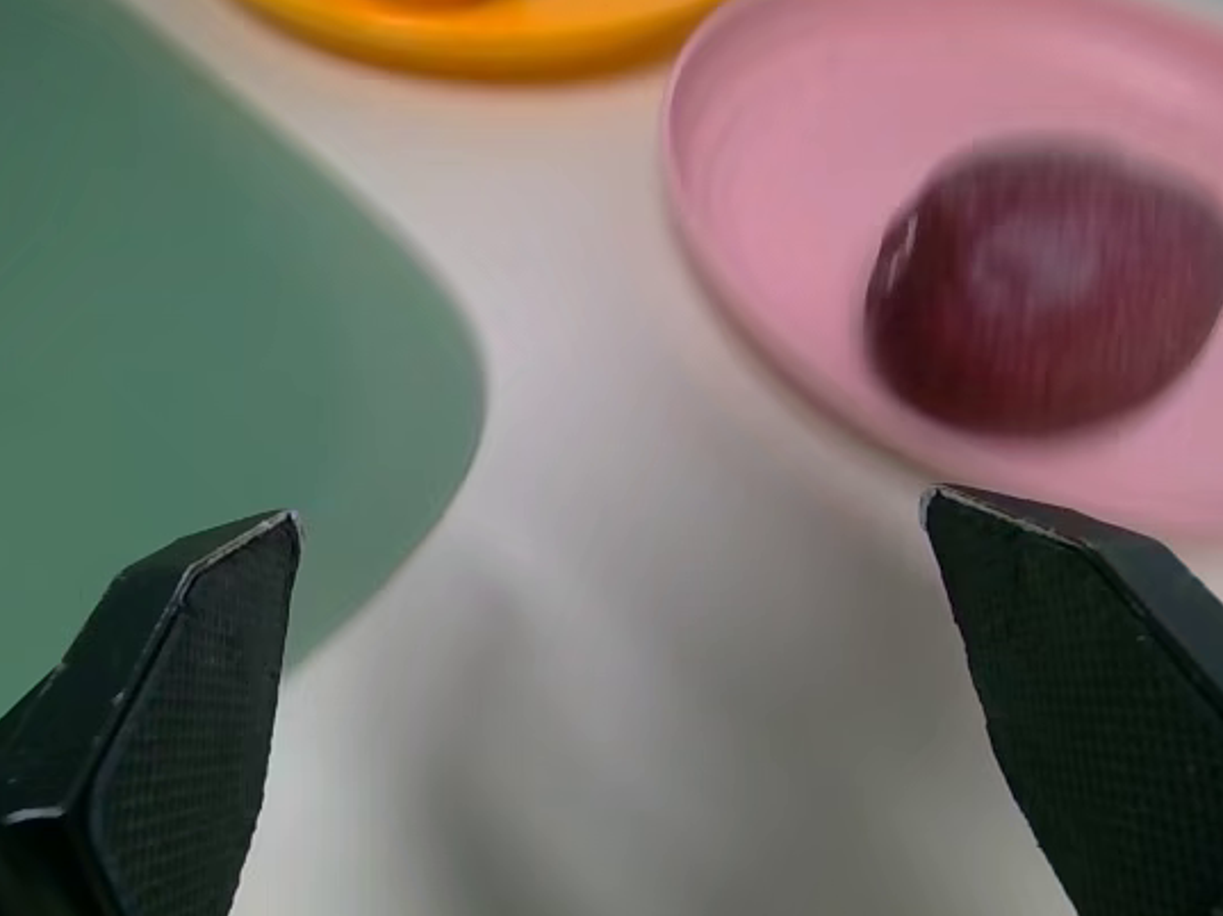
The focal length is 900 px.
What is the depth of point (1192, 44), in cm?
25.6
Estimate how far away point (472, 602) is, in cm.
16.7
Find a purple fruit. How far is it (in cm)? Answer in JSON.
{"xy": [1046, 290], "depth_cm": 15.8}
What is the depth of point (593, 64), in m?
0.259
